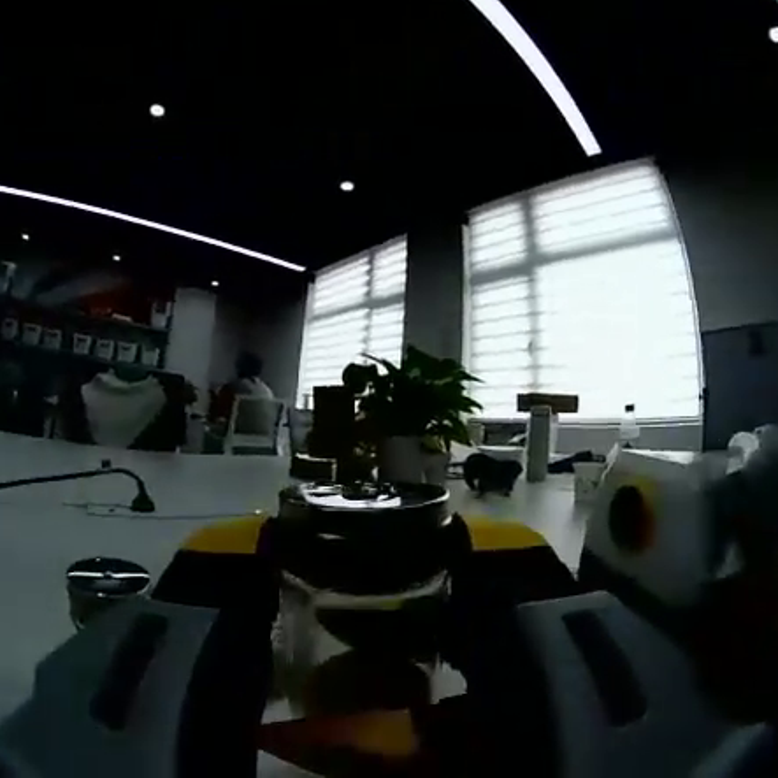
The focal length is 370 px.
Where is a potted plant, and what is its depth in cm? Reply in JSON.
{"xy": [415, 404], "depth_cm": 92.9}
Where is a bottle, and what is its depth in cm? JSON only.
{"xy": [629, 431], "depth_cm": 82.6}
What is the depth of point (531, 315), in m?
2.378
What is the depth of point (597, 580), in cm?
10.5
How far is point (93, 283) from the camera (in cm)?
398.2
